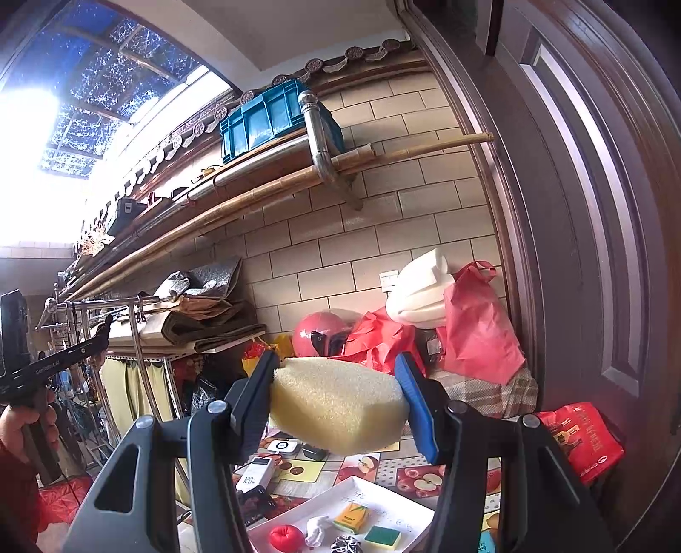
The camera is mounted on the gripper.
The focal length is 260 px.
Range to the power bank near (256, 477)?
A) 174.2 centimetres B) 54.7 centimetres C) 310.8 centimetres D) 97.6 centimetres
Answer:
B
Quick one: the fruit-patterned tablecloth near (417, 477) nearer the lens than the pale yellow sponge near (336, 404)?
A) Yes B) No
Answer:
B
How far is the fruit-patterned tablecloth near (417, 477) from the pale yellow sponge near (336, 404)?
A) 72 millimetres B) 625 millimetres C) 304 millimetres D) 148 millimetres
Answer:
B
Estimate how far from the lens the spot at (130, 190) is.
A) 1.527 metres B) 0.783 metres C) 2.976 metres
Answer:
A
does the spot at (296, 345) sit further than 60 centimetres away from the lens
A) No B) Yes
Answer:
B
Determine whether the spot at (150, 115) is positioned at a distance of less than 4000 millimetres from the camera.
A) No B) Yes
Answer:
B
